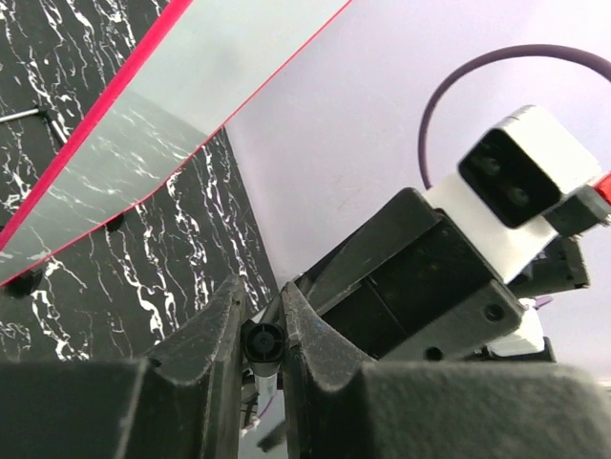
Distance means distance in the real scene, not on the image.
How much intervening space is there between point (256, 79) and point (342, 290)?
0.30 meters

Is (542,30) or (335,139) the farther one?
(335,139)

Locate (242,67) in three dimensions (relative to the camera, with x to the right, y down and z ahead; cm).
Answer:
(-5.3, -13.5, 34.0)

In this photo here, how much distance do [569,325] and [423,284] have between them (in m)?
0.71

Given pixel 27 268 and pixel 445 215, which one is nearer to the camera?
pixel 445 215

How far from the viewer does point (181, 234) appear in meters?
0.65

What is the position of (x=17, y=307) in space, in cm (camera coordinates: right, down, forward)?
(-28.6, 7.7, 38.3)

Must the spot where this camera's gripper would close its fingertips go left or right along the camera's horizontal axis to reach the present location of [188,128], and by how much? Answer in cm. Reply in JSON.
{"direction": "left", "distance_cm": 9.6}

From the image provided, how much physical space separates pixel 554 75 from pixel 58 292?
794mm

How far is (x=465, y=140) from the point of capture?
2.515ft

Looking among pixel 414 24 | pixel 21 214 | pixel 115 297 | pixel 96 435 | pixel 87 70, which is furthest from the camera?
pixel 414 24

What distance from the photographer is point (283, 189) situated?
89.8 cm

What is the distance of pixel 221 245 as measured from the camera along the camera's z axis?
29.39 inches

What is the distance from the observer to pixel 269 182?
90.6cm

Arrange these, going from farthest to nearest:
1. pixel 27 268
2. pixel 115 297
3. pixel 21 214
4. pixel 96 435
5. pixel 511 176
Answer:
pixel 115 297 → pixel 27 268 → pixel 21 214 → pixel 511 176 → pixel 96 435

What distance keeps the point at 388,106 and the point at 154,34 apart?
2.227 feet

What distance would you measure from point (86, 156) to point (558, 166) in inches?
9.51

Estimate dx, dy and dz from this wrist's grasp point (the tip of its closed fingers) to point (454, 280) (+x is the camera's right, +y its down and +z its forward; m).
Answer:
(0.083, 0.004, 0.043)

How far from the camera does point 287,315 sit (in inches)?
4.09

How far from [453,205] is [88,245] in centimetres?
43.5

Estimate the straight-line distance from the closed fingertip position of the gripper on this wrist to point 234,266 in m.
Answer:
0.63

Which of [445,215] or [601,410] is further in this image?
[445,215]

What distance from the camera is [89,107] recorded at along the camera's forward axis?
1.766ft

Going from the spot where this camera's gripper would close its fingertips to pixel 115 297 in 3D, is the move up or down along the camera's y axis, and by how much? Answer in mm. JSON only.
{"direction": "down", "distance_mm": 67}

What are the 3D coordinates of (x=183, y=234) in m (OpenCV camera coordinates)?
(-0.198, 0.008, 0.656)

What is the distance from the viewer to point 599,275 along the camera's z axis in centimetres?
72.6

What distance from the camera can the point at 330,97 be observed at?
0.83m
